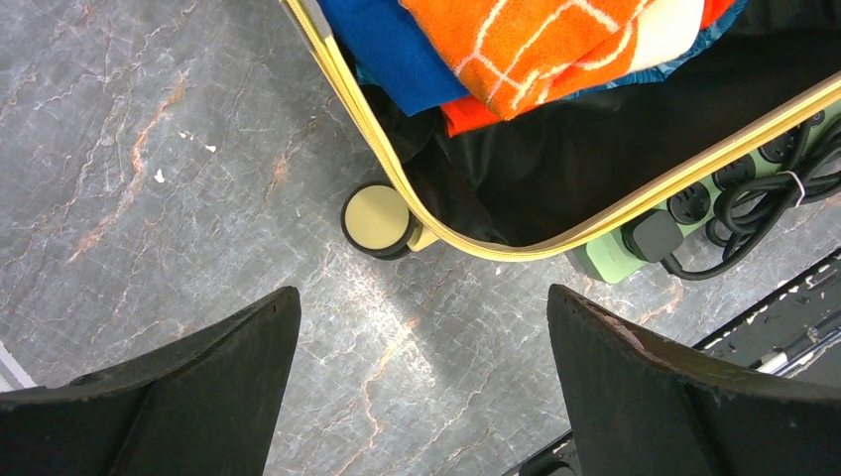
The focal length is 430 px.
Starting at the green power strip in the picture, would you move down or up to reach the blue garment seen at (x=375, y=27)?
up
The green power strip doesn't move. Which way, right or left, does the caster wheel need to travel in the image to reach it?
right
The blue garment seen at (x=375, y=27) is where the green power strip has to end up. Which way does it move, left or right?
left
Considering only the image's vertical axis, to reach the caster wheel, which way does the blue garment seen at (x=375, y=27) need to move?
down
